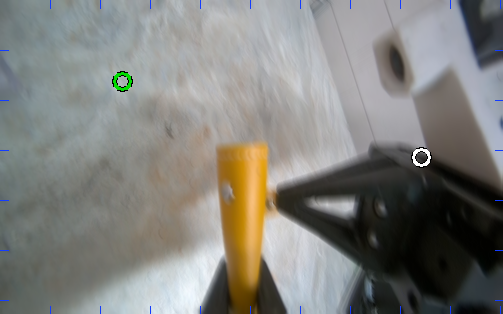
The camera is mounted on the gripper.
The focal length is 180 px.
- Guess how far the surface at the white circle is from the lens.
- 11.1 centimeters
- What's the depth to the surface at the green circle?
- 16.2 centimeters
